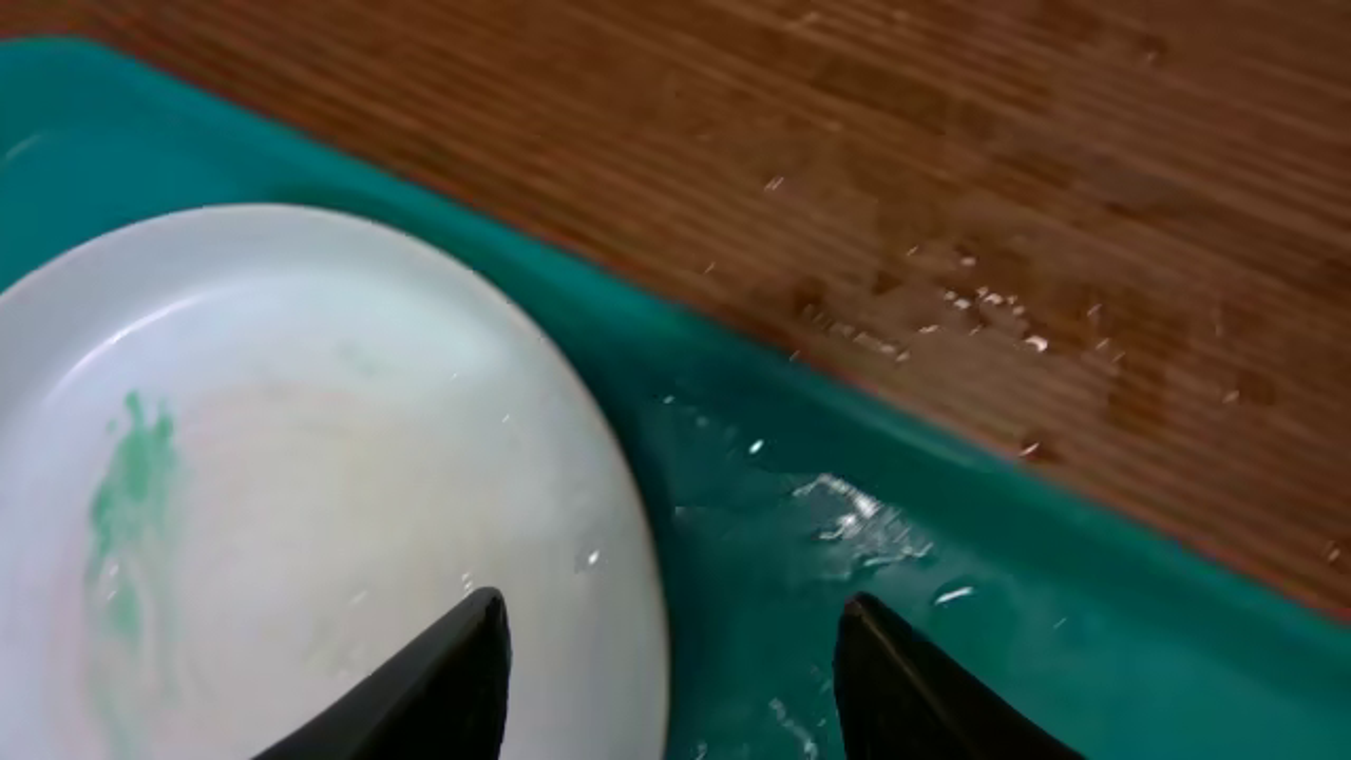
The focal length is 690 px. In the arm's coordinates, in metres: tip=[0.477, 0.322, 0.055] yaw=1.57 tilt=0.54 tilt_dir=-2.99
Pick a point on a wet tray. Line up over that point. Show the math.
Wet tray: at (1014, 615)
Where the gripper would land: (692, 564)
Gap right in the image ~ 0.067 m
Gap up in the image ~ -0.009 m
Image right, in the arm's axes = (cos(yaw), sin(yaw)) = (cos(1.57), sin(1.57)) = (0.001, 1.000)
Image up, in the arm's axes = (-sin(yaw), cos(yaw)) = (-1.000, 0.001)
Move = gap right * image right + gap up * image up = 0.067 * (0.001, 1.000) + (-0.009) * (-1.000, 0.001) = (0.009, 0.067) m
New position = tip + move = (0.477, 0.322) + (0.009, 0.067) = (0.486, 0.389) m
Distance to move = sqrt(0.009**2 + 0.067**2) = 0.068 m
Lined up before the move (within 0.02 m)? 0.068 >= 0.02, so no
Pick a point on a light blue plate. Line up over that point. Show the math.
Light blue plate: at (319, 486)
Where the gripper would land: (692, 564)
Gap right in the image ~ -0.083 m
Gap up in the image ~ 0.015 m
Image right, in the arm's axes = (cos(yaw), sin(yaw)) = (cos(1.57), sin(1.57)) = (0.001, 1.000)
Image up, in the arm's axes = (-sin(yaw), cos(yaw)) = (-1.000, 0.001)
Move = gap right * image right + gap up * image up = -0.083 * (0.001, 1.000) + 0.015 * (-1.000, 0.001) = (-0.015, -0.083) m
New position = tip + move = (0.477, 0.322) + (-0.015, -0.083) = (0.462, 0.239) m
Distance to move = sqrt((-0.015)**2 + (-0.083)**2) = 0.084 m
Lined up before the move (within 0.02 m)? 0.084 >= 0.02, so no
